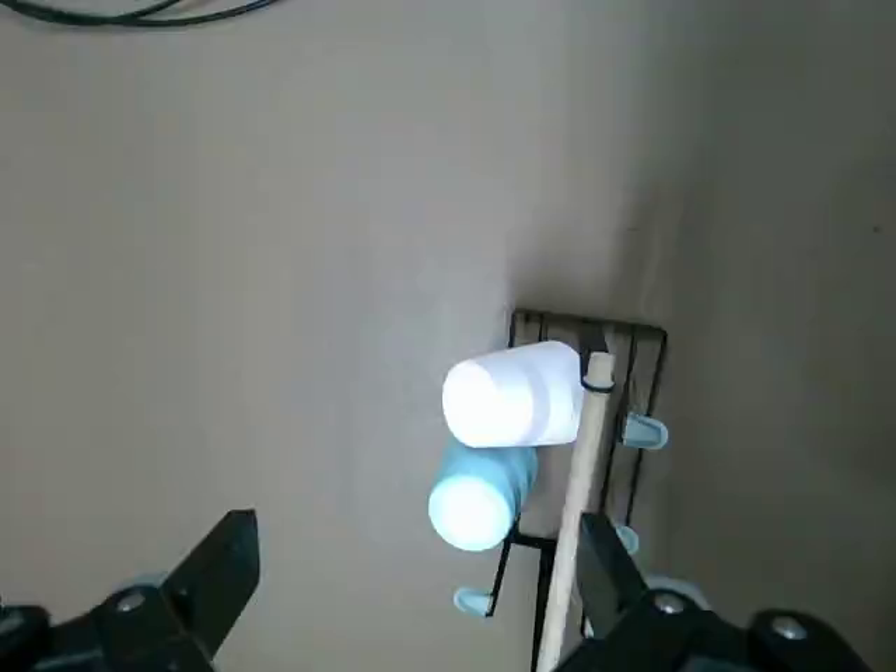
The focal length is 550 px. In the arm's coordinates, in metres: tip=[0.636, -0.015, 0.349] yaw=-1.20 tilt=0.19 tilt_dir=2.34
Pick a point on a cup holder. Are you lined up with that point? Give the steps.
Cup holder: pixel (580, 464)
Going straight down, the gripper lands at: (498, 357)
Error right in the picture: about 0.054 m
Error up in the picture: about -0.054 m
Picture right, in the arm's axes = (cos(yaw), sin(yaw)) = (cos(-1.20), sin(-1.20)) = (0.362, -0.932)
Picture up, in the arm's axes = (-sin(yaw), cos(yaw)) = (0.932, 0.362)
Move = error right * picture right + error up * picture up = 0.054 * (0.362, -0.932) + (-0.054) * (0.932, 0.362) = (-0.031, -0.070) m
New position = tip + move = (0.636, -0.015) + (-0.031, -0.070) = (0.605, -0.085) m
Distance to move = sqrt((-0.031)^2 + (-0.070)^2) = 0.077 m
Lined up (within 0.02 m)? 0.077 >= 0.02, so no
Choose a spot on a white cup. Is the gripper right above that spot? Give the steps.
White cup: pixel (511, 394)
Going straight down, the gripper lands at: (498, 357)
Error right in the picture: about 0.010 m
Error up in the picture: about -0.020 m
Picture right, in the arm's axes = (cos(yaw), sin(yaw)) = (cos(-1.20), sin(-1.20)) = (0.362, -0.932)
Picture up, in the arm's axes = (-sin(yaw), cos(yaw)) = (0.932, 0.362)
Move = error right * picture right + error up * picture up = 0.010 * (0.362, -0.932) + (-0.020) * (0.932, 0.362) = (-0.015, -0.017) m
New position = tip + move = (0.636, -0.015) + (-0.015, -0.017) = (0.621, -0.032) m
Distance to move = sqrt((-0.015)^2 + (-0.017)^2) = 0.023 m
Lined up (within 0.02 m)? 0.023 >= 0.02, so no
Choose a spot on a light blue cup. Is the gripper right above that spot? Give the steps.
Light blue cup: pixel (479, 497)
Going straight down, the gripper lands at: (498, 357)
Error right in the picture: about -0.008 m
Error up in the picture: about -0.088 m
Picture right, in the arm's axes = (cos(yaw), sin(yaw)) = (cos(-1.20), sin(-1.20)) = (0.362, -0.932)
Picture up, in the arm's axes = (-sin(yaw), cos(yaw)) = (0.932, 0.362)
Move = error right * picture right + error up * picture up = -0.008 * (0.362, -0.932) + (-0.088) * (0.932, 0.362) = (-0.085, -0.024) m
New position = tip + move = (0.636, -0.015) + (-0.085, -0.024) = (0.551, -0.039) m
Distance to move = sqrt((-0.085)^2 + (-0.024)^2) = 0.088 m
Lined up (within 0.02 m)? 0.088 >= 0.02, so no
